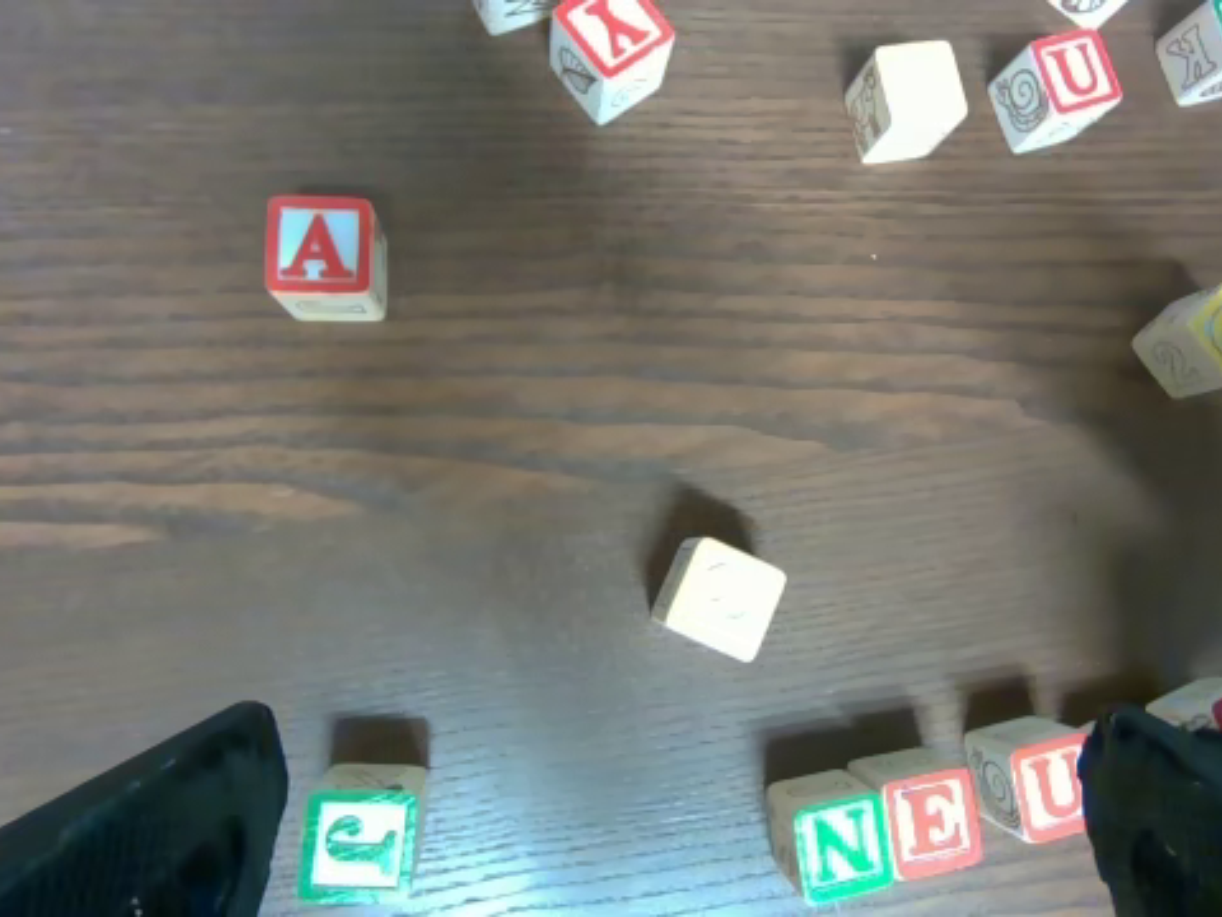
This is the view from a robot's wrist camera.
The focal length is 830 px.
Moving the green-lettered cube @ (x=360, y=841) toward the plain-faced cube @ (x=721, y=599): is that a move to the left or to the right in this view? Right.
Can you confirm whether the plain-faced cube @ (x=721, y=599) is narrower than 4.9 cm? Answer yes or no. Yes.
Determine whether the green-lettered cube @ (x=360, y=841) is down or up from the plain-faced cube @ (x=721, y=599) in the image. Down.
